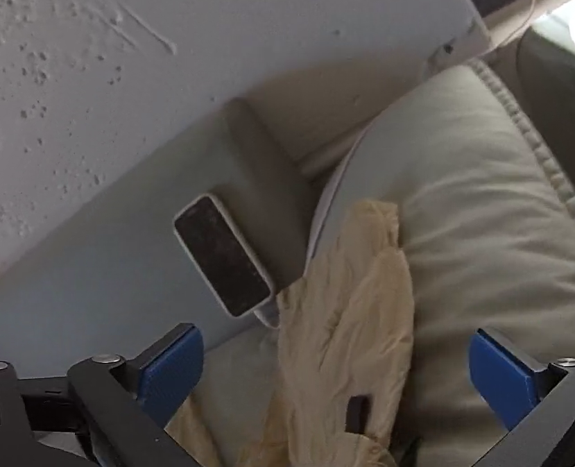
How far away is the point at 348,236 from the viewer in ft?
1.801

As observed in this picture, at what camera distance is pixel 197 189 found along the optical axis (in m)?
0.698

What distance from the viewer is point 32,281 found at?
833mm

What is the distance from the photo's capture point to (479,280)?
0.367 metres

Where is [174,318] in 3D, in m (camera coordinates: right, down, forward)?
(-0.171, 0.127, 0.759)

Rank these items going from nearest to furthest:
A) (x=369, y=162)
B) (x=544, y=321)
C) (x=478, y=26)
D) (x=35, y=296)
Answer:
(x=544, y=321), (x=369, y=162), (x=478, y=26), (x=35, y=296)

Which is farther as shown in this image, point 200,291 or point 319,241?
point 200,291

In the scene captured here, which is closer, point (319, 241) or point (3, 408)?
point (3, 408)

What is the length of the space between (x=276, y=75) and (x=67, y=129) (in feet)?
1.172

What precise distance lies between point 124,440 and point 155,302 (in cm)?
71.6

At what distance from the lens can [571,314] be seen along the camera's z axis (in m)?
0.309

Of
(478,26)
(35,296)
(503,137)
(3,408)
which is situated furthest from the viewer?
(35,296)

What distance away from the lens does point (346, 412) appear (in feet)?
1.304

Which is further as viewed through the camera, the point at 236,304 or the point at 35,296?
the point at 35,296

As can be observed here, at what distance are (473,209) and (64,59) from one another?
643mm

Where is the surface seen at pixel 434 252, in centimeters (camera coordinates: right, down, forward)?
(12.2, 1.6, 42.1)

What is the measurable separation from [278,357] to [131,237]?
0.290 meters

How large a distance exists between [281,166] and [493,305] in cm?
45.0

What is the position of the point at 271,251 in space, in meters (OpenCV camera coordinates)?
(-0.021, 0.024, 0.687)

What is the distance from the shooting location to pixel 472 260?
38.5 cm

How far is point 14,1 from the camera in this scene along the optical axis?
2.196 feet

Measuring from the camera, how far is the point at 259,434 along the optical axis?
55.3 centimetres

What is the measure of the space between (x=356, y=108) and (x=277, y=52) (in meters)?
0.148
